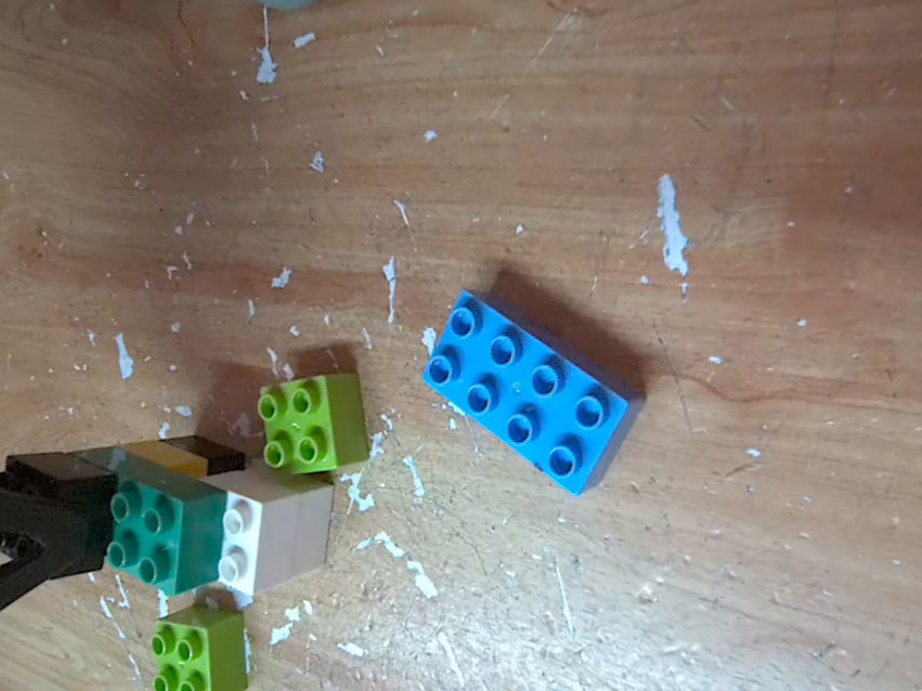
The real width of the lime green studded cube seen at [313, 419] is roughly 37 mm.
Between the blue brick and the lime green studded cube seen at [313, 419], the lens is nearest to the blue brick.
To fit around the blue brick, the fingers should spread 31 mm.
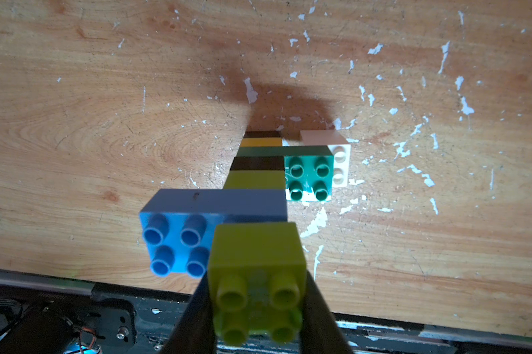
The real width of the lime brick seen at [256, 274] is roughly 27 mm.
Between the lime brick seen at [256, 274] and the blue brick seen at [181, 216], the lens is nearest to the lime brick.
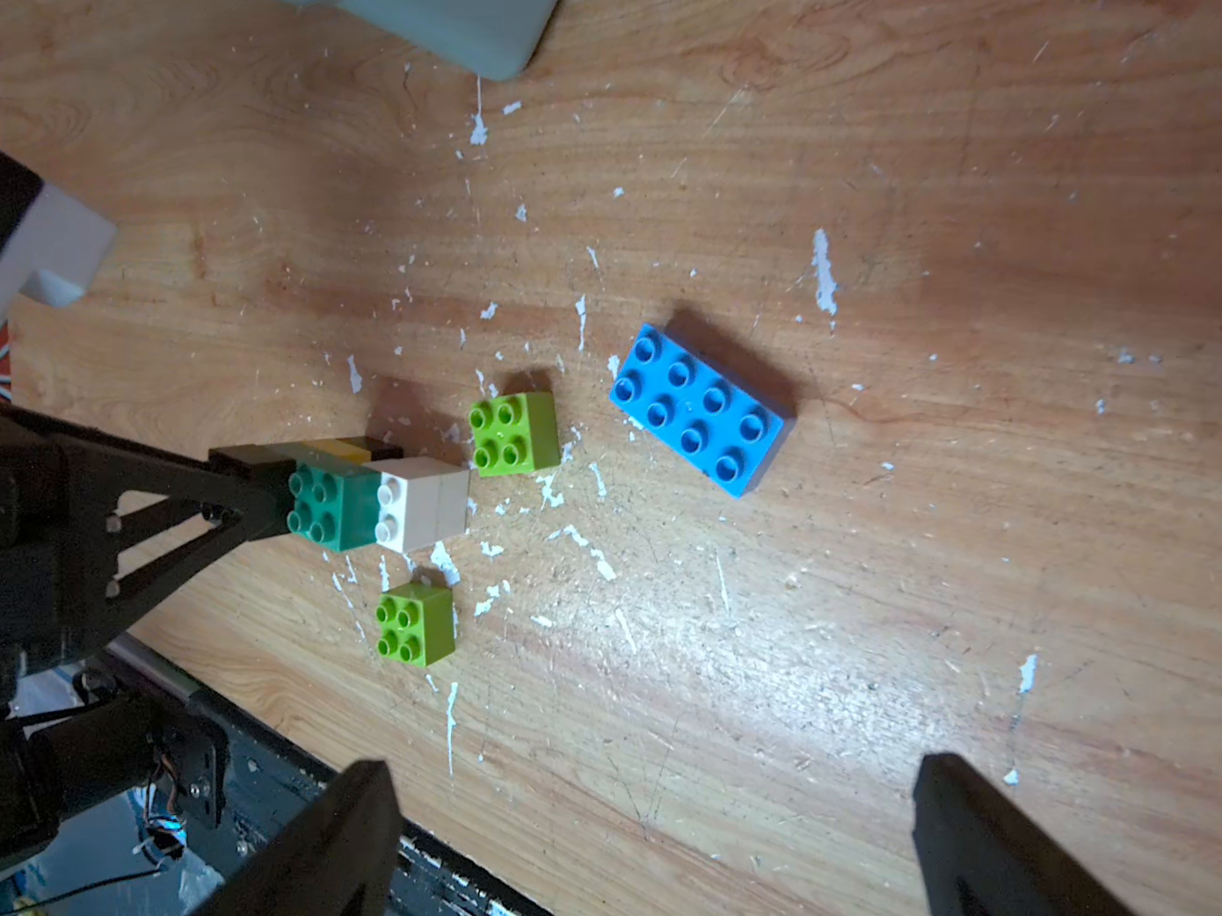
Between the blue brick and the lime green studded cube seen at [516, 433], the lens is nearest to the blue brick.
